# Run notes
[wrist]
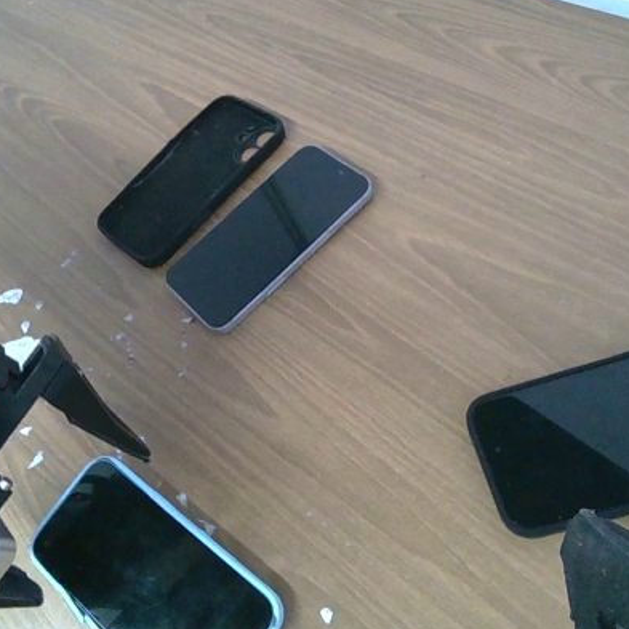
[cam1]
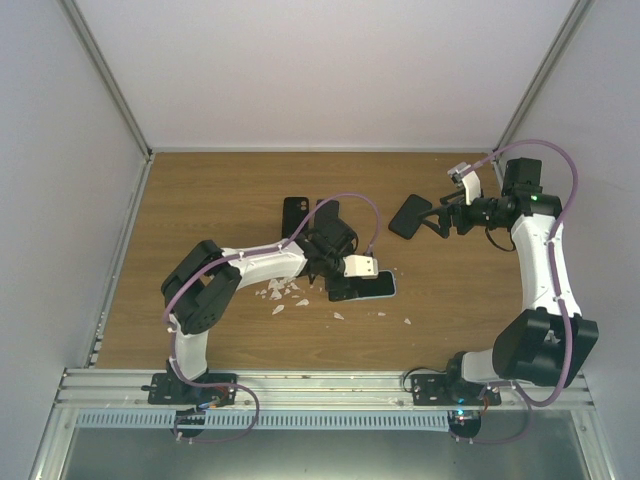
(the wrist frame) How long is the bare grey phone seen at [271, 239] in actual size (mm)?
148 millimetres

